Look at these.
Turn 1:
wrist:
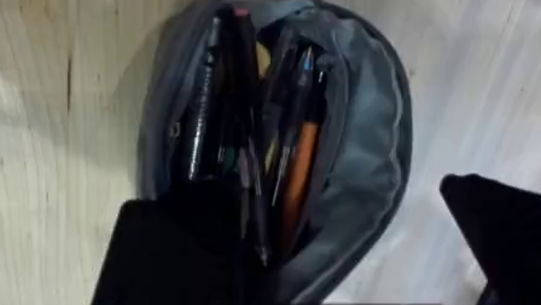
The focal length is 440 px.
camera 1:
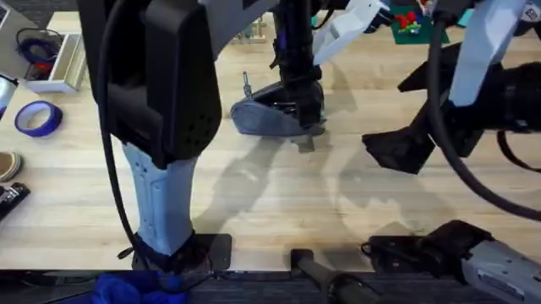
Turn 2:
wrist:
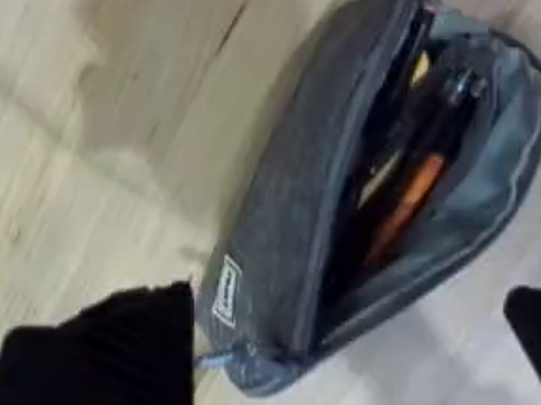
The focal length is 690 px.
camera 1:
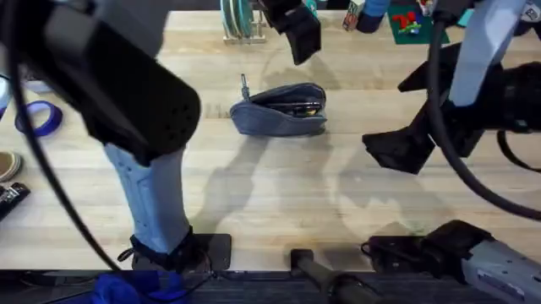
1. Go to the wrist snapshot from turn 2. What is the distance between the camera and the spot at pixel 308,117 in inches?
The scene depth at the spot at pixel 308,117 is 14.1 in.
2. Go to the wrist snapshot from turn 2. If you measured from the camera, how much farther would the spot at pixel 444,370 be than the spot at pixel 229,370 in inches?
Compared with the spot at pixel 229,370, the spot at pixel 444,370 is farther from the lens by 3.0 in.
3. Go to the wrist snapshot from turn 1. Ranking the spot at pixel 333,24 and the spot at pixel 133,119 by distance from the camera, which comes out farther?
Between the spot at pixel 333,24 and the spot at pixel 133,119, the one lying at greater depth is the spot at pixel 133,119.
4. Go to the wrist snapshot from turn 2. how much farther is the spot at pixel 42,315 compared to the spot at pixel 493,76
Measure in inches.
Measured from the camera, the spot at pixel 42,315 sits behind the spot at pixel 493,76 by 2.3 in.
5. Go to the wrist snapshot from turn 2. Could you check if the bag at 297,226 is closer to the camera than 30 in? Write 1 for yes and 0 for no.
1
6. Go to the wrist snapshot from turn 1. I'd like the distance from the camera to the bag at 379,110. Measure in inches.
The distance between the lens and the bag at 379,110 is 8.0 in.
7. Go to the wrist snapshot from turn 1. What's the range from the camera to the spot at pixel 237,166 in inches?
The camera is separated from the spot at pixel 237,166 by 9.4 in.
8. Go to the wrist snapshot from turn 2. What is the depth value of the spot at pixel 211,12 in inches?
The image puts the spot at pixel 211,12 at a depth of 14.8 in.
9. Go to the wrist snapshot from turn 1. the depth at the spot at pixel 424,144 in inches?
The distance between the lens and the spot at pixel 424,144 is 13.0 in.
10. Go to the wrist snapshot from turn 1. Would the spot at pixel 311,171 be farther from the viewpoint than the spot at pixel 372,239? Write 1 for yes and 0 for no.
1
